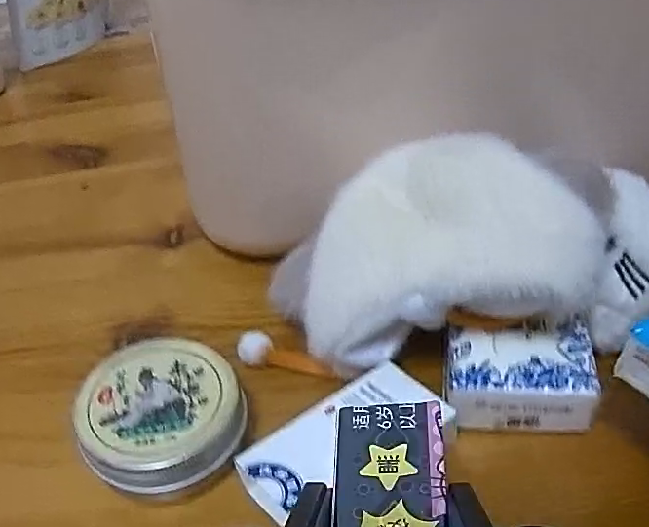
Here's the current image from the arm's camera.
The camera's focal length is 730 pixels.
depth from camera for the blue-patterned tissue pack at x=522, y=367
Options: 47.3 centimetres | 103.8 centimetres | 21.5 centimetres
21.5 centimetres
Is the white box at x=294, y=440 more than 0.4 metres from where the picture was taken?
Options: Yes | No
No
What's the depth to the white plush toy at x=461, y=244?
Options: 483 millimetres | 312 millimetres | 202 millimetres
202 millimetres
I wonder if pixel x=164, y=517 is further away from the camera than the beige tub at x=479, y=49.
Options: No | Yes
No
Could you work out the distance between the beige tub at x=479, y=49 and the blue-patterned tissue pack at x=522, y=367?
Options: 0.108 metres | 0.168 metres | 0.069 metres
0.108 metres
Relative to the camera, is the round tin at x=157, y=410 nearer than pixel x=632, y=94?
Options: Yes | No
Yes
